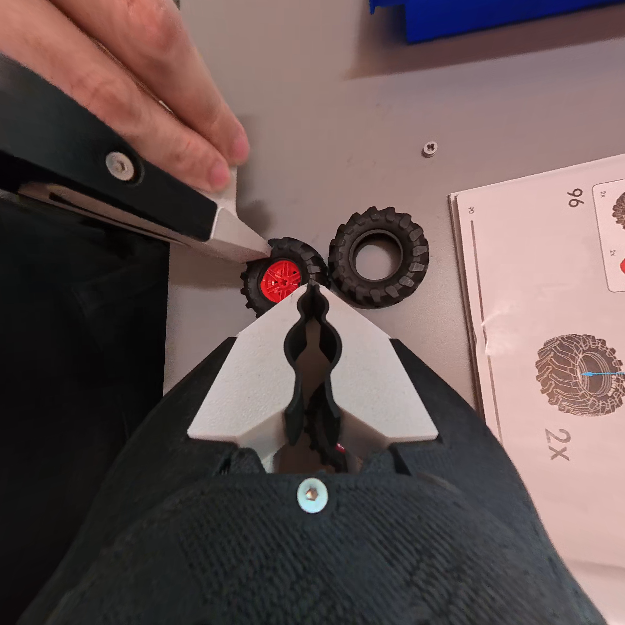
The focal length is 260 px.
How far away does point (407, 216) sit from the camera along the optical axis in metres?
0.139

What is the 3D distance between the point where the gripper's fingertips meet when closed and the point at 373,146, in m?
0.101

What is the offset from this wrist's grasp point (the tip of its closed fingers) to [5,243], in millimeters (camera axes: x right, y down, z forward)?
(-205, -31, 22)

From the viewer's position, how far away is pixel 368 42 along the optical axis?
0.560ft

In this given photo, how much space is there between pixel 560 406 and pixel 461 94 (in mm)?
179

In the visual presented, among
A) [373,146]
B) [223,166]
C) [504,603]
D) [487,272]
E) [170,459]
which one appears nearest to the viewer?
[504,603]

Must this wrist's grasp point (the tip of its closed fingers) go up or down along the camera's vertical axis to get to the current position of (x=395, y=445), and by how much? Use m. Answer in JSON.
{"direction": "down", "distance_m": 0.046}

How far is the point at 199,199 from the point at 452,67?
17.4 cm

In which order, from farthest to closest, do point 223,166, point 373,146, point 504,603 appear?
point 373,146 > point 223,166 > point 504,603

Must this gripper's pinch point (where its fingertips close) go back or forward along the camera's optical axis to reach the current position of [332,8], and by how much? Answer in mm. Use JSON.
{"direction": "forward", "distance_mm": 26}

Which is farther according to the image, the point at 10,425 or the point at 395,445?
the point at 10,425

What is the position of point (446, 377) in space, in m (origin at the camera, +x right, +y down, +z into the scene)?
(0.078, 0.038, 0.153)

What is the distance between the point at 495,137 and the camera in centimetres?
14.7

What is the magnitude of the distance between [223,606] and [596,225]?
0.199m

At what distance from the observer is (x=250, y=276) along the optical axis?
0.167 m

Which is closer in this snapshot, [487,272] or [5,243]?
[487,272]

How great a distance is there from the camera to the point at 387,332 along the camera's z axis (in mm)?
163

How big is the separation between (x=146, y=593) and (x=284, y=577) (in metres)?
0.020

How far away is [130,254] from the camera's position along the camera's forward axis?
0.829ft

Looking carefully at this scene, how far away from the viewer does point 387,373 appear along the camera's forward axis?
81 mm

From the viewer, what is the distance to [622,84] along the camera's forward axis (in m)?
0.130

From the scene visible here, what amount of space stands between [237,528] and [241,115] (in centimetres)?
24.6

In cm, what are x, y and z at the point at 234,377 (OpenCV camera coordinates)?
(-2.4, 2.0, 7.9)

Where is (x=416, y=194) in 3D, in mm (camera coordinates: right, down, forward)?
(63, -72, 160)

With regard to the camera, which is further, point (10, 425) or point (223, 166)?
point (10, 425)

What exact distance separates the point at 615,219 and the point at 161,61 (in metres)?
0.197

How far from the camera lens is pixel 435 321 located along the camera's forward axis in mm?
155
